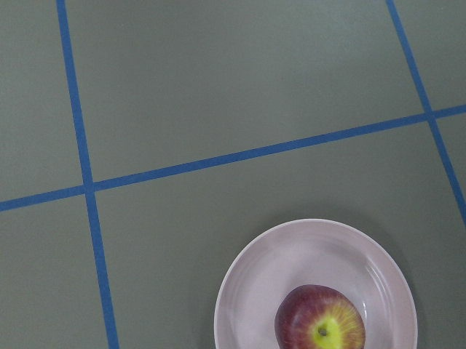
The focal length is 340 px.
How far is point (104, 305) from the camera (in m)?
0.346
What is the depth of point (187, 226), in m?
0.367
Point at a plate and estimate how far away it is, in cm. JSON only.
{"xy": [300, 252], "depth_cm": 36.3}
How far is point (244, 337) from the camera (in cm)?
34.3
